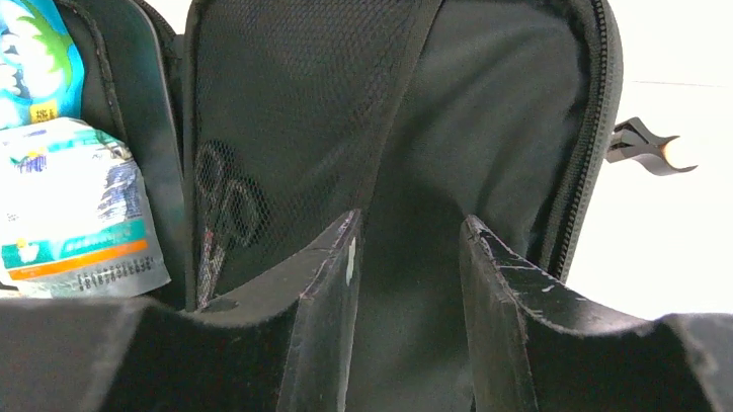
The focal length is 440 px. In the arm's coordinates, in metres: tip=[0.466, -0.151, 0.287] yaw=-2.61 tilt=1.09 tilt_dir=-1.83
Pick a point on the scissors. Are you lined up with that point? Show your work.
Scissors: pixel (232, 201)
Going straight down, the gripper lands at: (124, 158)
Gap right in the picture ≈ 0.006 m
Gap up in the picture ≈ -0.013 m
Picture right, in the arm's axes = (cos(yaw), sin(yaw)) = (cos(-2.61), sin(-2.61)) = (-0.862, -0.507)
Picture up, in the arm's axes = (-sin(yaw), cos(yaw)) = (0.507, -0.862)
Move = gap right × picture right + gap up × picture up = 0.006 × (-0.862, -0.507) + (-0.013) × (0.507, -0.862) = (-0.012, 0.008) m
Target = tip + move = (0.466, -0.151) + (-0.012, 0.008) = (0.454, -0.143) m
Distance to move = √((-0.012)² + 0.008²) = 0.014 m
Lined up (within 0.02 m)? 0.014 < 0.02, so yes
